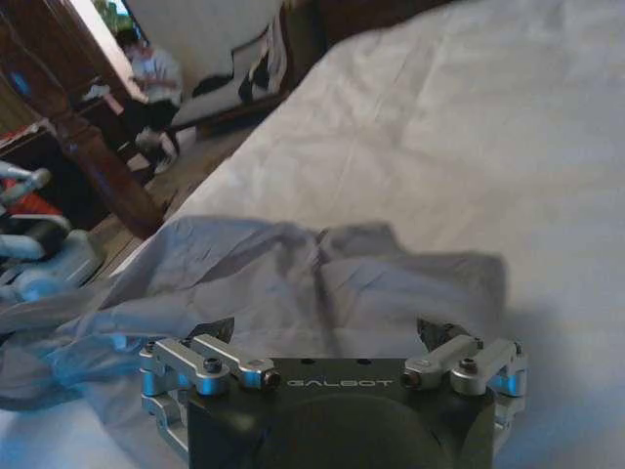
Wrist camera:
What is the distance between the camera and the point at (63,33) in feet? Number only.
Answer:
13.8
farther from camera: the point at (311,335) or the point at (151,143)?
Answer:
point at (151,143)
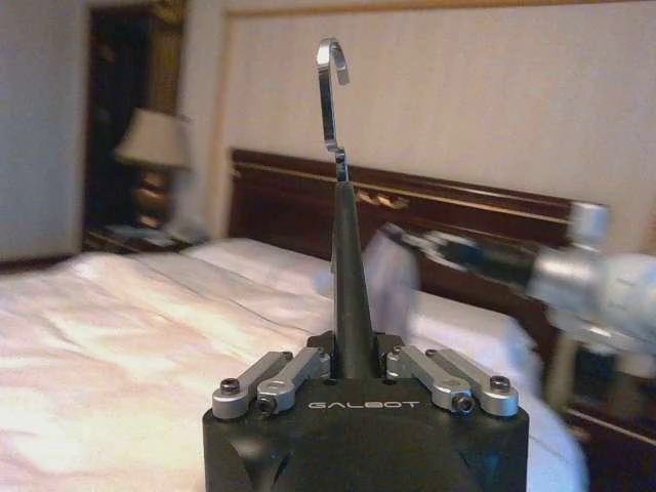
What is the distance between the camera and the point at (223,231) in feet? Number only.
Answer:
8.4
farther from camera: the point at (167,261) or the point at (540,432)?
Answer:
point at (167,261)
